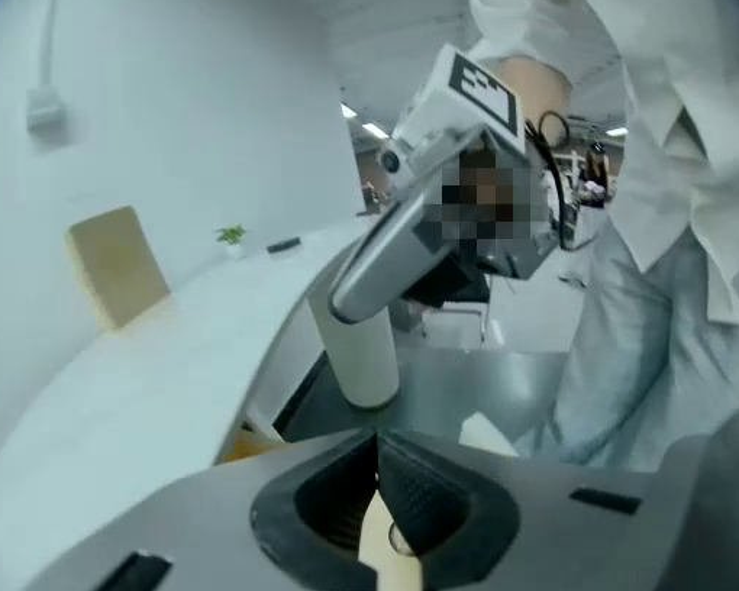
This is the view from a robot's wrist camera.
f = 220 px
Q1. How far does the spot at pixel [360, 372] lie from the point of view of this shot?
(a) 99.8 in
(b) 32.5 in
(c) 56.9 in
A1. b

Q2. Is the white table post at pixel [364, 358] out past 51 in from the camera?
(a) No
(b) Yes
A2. a

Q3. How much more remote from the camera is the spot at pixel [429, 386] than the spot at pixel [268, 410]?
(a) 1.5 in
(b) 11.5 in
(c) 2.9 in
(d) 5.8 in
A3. d

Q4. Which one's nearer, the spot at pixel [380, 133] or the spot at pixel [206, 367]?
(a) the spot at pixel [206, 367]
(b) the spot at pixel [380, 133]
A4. a

